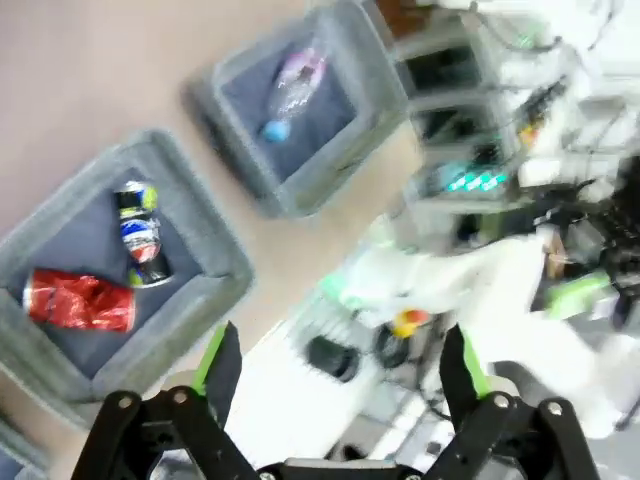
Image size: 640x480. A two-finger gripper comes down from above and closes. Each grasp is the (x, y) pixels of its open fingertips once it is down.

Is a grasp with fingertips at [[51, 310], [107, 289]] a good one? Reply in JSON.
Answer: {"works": false, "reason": "too_narrow"}

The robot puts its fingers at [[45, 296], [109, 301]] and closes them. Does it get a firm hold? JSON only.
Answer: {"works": false, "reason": "too_narrow"}

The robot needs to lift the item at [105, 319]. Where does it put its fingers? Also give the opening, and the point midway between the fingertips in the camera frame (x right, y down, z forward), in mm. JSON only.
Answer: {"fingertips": [[74, 332], [82, 265]], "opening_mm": 78, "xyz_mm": [-269, 60, 332]}

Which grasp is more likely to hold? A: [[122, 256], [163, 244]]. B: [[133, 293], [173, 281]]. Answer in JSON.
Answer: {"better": "A", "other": "slips"}

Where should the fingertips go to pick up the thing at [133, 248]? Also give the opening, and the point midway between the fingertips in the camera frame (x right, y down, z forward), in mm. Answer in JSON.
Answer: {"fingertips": [[112, 240], [162, 229]], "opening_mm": 61, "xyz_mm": [-207, -11, 370]}

